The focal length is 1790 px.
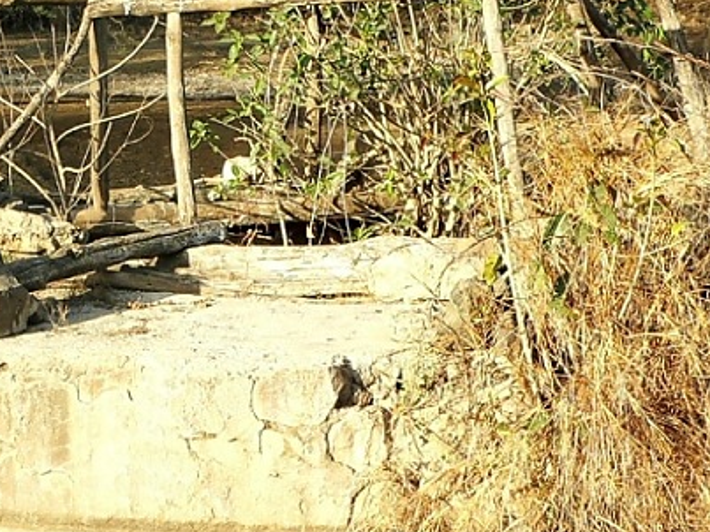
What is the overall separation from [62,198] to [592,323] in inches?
91.5

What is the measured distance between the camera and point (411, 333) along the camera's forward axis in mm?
5056

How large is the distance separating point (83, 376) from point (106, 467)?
0.26m

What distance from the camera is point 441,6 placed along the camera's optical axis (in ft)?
22.3

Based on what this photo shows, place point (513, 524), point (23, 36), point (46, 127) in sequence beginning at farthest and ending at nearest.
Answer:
point (23, 36)
point (46, 127)
point (513, 524)

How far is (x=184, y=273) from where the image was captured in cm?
599

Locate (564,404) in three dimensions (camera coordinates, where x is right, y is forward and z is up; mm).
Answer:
(540, 4623, -356)

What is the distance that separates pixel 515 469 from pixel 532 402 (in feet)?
0.62

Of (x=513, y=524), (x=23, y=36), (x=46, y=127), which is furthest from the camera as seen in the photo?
(x=23, y=36)

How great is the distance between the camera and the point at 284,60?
6940 millimetres

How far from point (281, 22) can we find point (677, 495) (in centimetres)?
291

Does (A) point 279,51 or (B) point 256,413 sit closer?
(B) point 256,413

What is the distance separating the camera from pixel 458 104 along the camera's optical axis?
256 inches

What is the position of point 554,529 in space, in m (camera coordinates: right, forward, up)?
(0.51, 4.63, -0.68)

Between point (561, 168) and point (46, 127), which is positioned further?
point (46, 127)

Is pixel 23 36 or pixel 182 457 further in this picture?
pixel 23 36

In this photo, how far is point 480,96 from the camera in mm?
5339

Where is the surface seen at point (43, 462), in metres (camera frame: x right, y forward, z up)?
(-0.88, 5.02, -0.55)

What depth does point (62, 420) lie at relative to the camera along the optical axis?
500 cm

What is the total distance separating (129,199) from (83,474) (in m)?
2.71

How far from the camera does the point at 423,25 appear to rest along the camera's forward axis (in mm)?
6740

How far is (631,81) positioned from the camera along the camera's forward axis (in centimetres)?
597

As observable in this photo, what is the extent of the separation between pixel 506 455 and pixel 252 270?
1.52 metres
